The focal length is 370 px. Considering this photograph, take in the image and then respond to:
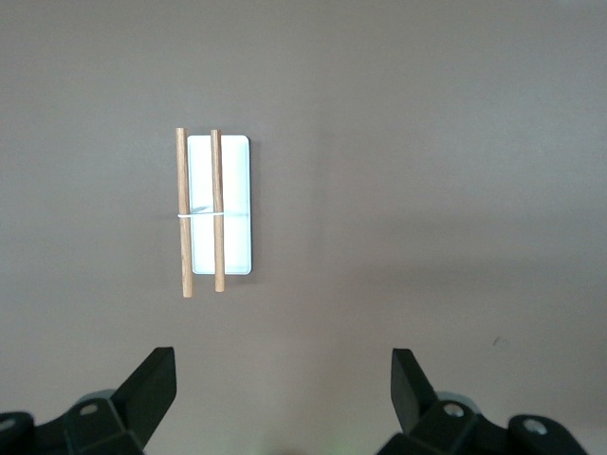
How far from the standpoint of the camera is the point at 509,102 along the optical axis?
0.613 metres

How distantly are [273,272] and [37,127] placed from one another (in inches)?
18.98

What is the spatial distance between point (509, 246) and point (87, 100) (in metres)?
0.777

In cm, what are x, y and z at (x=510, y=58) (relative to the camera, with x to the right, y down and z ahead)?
(33.8, -28.7, 60.3)

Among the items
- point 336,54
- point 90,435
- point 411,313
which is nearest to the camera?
point 90,435

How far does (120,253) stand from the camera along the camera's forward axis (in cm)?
66.1

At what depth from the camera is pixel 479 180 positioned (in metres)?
0.631

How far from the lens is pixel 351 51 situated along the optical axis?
606mm

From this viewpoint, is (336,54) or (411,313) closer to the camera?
(336,54)

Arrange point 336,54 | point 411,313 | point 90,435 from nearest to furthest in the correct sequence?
point 90,435
point 336,54
point 411,313

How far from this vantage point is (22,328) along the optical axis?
68.3 centimetres

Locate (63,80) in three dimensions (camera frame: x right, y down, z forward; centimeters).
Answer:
(-41.5, -25.9, 62.1)

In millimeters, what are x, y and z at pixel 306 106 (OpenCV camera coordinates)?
(1, -211, 620)

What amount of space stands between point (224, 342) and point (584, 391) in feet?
2.221

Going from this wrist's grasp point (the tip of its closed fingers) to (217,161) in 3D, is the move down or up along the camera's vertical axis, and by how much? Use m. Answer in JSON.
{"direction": "up", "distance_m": 0.164}

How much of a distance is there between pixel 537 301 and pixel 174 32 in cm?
78.7

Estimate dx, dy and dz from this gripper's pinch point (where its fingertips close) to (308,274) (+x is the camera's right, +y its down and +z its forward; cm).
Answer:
(1.4, 1.4, 49.5)

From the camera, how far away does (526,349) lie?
2.201ft

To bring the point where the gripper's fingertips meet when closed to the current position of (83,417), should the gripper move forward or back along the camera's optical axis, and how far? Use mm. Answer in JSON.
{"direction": "back", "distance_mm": 63}

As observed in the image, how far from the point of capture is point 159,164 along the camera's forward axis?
2.092ft

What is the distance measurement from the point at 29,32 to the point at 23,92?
9.8 centimetres

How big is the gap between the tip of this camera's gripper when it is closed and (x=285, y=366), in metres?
0.554

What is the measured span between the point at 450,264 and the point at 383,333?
0.173 meters

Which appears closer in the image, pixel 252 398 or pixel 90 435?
pixel 90 435

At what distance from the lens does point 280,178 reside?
0.637 metres

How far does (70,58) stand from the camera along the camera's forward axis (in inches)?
24.26

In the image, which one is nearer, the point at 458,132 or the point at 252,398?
the point at 458,132
